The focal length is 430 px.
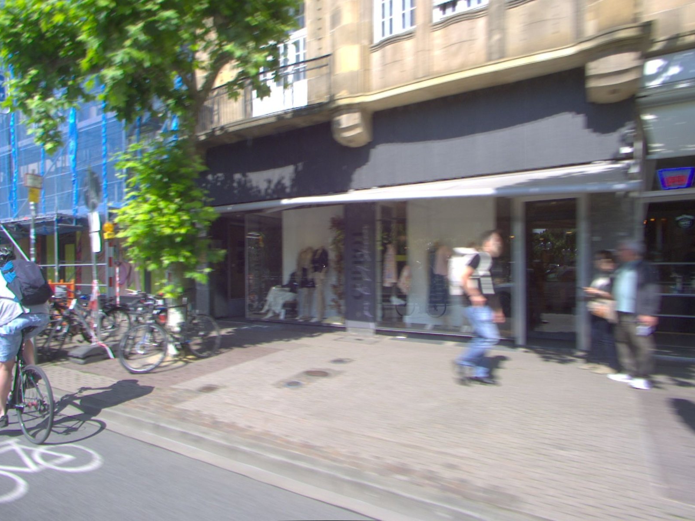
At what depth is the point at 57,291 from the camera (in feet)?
11.8

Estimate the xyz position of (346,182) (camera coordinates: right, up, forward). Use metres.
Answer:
(-0.02, 1.50, 8.55)

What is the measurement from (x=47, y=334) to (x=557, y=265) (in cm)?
1313

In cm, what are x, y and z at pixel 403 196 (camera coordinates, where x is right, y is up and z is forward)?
(77, 87, 601)

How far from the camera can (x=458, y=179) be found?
756 centimetres

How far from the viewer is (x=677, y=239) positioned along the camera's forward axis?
1662cm

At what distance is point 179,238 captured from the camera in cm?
633

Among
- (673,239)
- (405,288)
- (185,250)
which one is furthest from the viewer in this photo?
(673,239)

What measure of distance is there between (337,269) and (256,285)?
13.4 feet

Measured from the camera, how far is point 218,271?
10.8 meters

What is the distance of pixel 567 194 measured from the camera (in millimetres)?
5101

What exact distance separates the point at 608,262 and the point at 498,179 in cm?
216

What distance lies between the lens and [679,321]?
8.02 m

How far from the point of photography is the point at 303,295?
1016 centimetres

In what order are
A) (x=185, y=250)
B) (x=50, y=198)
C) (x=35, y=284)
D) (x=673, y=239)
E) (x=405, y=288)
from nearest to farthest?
(x=35, y=284) < (x=185, y=250) < (x=405, y=288) < (x=50, y=198) < (x=673, y=239)

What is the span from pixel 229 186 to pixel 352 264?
150 inches

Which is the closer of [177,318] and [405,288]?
[177,318]

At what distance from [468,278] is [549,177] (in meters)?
2.31

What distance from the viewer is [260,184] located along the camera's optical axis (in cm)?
968

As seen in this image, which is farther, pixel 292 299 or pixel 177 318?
pixel 292 299

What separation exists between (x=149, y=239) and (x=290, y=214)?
462 centimetres

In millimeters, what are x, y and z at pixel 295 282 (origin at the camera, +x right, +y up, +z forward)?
(-1231, -500, 9962)

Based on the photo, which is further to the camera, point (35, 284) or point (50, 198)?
point (50, 198)
